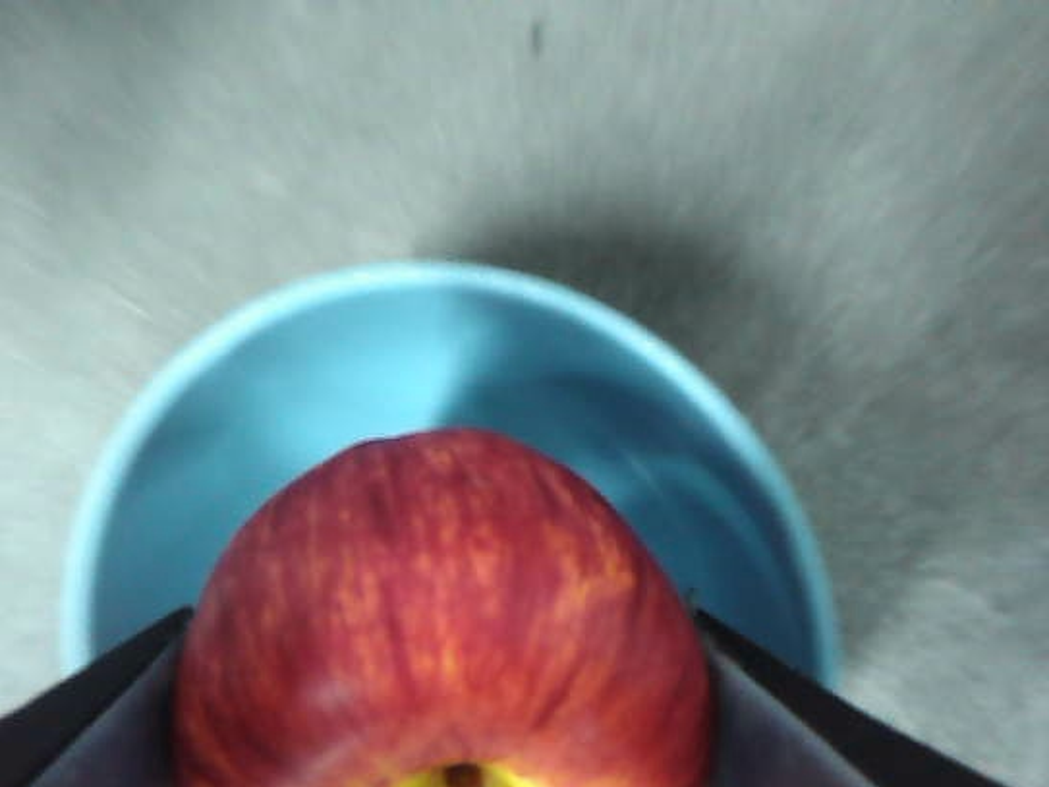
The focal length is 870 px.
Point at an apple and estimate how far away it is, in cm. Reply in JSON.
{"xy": [437, 608], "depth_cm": 9.2}
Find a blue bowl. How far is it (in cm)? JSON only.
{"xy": [350, 356], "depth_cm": 16.3}
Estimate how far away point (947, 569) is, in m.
0.17
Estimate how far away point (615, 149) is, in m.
0.17
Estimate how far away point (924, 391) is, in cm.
16.4
